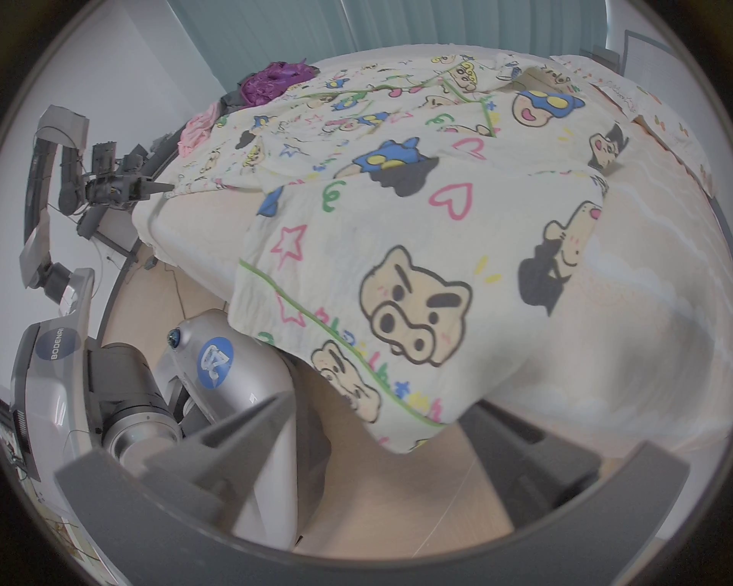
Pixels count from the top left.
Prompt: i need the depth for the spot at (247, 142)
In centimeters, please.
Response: roughly 19.6 centimeters

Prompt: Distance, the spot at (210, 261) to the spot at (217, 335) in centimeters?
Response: roughly 25.5 centimeters

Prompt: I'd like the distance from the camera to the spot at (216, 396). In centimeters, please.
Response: roughly 26.1 centimeters

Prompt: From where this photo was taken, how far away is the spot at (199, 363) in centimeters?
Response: roughly 29.2 centimeters

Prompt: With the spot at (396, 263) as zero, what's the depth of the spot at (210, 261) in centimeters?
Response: roughly 5.6 centimeters

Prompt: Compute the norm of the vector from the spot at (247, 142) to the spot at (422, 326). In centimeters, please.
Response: roughly 30.3 centimeters

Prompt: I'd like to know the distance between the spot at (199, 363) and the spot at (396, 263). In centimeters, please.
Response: roughly 41.4 centimeters

